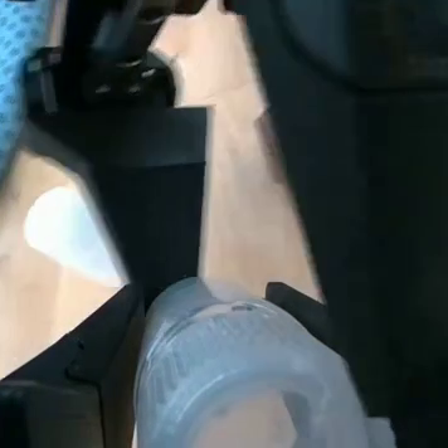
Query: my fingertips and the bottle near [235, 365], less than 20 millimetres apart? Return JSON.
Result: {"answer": false}
